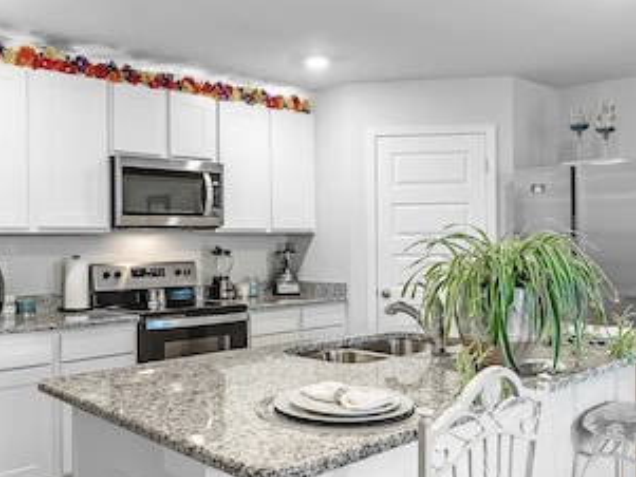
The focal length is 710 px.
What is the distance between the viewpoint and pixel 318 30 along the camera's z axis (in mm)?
3766

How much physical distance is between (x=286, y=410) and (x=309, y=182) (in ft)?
11.8

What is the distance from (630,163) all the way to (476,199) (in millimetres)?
1041

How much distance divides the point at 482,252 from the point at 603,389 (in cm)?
113

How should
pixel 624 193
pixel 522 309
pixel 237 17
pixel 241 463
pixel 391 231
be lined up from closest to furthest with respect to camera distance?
1. pixel 241 463
2. pixel 522 309
3. pixel 237 17
4. pixel 624 193
5. pixel 391 231

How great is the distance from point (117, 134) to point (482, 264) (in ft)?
8.70

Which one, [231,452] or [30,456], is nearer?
[231,452]

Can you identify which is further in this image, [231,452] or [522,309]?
[522,309]

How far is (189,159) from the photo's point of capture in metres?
4.52

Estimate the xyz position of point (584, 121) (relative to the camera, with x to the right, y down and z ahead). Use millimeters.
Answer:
(1825, -817, 4969)

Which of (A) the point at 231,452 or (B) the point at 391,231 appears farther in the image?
(B) the point at 391,231

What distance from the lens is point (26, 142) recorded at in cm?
374

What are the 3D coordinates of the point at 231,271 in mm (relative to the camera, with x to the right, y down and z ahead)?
(-635, 229, 5173)

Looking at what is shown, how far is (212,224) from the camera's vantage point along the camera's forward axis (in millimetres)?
4631

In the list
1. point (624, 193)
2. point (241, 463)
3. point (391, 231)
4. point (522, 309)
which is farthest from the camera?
point (391, 231)

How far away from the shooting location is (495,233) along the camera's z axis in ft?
16.3

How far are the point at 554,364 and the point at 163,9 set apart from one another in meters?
2.36

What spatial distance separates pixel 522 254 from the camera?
2.22m

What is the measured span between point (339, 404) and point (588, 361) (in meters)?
1.14

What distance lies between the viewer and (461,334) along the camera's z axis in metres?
2.34

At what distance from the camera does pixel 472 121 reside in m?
4.99

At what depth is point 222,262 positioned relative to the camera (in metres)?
5.03

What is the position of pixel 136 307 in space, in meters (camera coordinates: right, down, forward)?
(-1.15, 0.42, 4.46)
